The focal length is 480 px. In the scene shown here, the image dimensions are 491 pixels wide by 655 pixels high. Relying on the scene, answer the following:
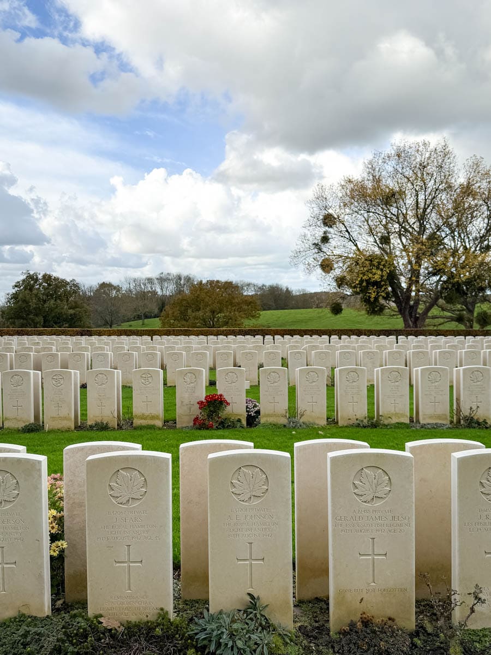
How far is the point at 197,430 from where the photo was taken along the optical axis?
9.27m

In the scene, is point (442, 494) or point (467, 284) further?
point (467, 284)

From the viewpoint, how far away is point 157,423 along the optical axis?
9672mm

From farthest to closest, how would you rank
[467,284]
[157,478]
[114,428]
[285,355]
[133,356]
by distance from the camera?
[467,284]
[285,355]
[133,356]
[114,428]
[157,478]

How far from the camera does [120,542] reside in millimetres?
3438

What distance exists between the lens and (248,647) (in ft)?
10.2

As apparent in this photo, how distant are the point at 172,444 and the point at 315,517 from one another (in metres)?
4.53

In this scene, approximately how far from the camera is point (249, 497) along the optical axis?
11.3 ft

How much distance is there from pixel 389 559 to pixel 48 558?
2476 millimetres

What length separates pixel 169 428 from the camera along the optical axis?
9.73 meters

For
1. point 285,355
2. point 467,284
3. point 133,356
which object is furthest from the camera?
point 467,284

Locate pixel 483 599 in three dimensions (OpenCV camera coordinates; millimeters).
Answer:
(1704, 1946, 3449)

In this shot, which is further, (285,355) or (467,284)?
(467,284)

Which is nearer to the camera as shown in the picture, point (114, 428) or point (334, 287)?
point (114, 428)

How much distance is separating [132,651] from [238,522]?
1.05 meters

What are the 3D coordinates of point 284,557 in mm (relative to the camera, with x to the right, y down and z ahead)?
(280, 1652, 3455)

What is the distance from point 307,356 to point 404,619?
43.1 ft

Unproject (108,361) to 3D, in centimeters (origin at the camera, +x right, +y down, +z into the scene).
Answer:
(-389, 96, 1370)

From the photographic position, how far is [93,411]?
956 centimetres

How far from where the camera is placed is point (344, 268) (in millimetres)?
31734

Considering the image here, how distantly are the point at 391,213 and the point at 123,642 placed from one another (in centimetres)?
3208

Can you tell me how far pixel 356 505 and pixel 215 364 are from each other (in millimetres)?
15244

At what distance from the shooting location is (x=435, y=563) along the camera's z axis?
4.00m
